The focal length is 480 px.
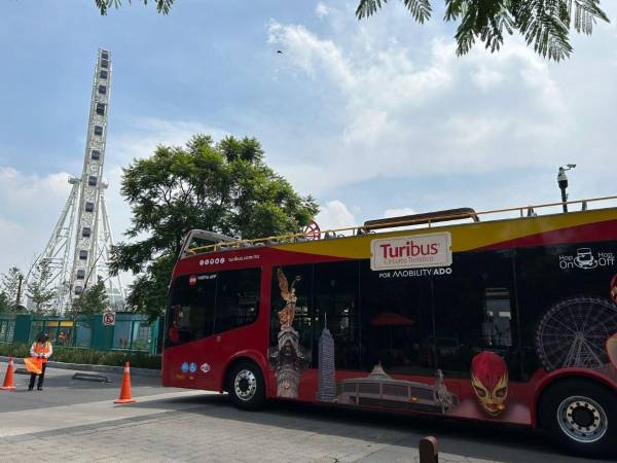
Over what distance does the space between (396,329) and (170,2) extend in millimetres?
6495

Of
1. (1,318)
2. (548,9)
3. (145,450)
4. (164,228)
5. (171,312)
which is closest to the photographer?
(548,9)

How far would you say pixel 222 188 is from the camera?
1911 cm

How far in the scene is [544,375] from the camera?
22.3 ft

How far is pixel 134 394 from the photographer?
1263 centimetres

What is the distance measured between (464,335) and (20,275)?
3901 centimetres

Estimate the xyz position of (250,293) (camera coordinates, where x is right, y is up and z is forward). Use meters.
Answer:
(-1.23, -1.32, 10.17)

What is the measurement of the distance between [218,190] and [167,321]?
844 centimetres

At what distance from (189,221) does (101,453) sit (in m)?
12.6

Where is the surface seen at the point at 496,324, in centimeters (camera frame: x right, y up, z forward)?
(286, -142, 731)

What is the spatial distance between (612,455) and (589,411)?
0.57m

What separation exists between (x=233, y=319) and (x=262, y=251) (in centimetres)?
159

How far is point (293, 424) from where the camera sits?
28.1 feet

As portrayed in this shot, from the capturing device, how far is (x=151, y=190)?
62.7ft

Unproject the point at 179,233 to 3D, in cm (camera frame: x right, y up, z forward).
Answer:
(-494, -6, 1834)

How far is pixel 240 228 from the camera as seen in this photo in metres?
19.1

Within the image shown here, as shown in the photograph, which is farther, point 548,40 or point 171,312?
point 171,312

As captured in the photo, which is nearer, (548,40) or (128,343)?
(548,40)

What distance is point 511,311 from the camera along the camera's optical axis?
284 inches

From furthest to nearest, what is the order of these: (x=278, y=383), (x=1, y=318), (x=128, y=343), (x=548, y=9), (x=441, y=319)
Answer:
(x=1, y=318)
(x=128, y=343)
(x=278, y=383)
(x=441, y=319)
(x=548, y=9)

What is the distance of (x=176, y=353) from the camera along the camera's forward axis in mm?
11109

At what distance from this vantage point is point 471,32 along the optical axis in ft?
8.29

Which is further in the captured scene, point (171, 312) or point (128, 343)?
point (128, 343)
